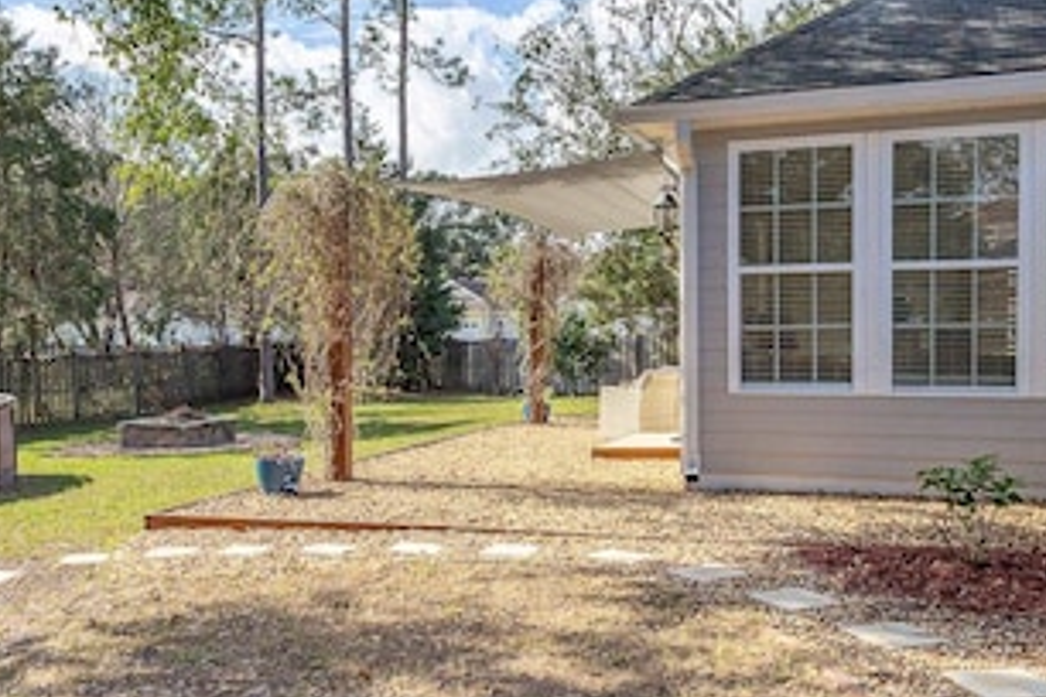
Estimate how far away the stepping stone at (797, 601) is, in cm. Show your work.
Edges: (753, 599), (836, 600)
Physical span ~ 37.9 cm
Apparent span = sqrt((836 - 753)**2 + (600 - 599)**2) = 83 px
Focal length ~ 1070 px
Depth = focal length * physical span / apparent span = 1070 * 37.9 / 83 = 488.6 cm
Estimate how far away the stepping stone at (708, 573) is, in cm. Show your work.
Edges: (670, 573), (745, 573)
Physical span ~ 38.7 cm
Apparent span = 745 - 670 = 75 px
Depth = focal length * physical span / apparent span = 1070 * 38.7 / 75 = 552.1 cm
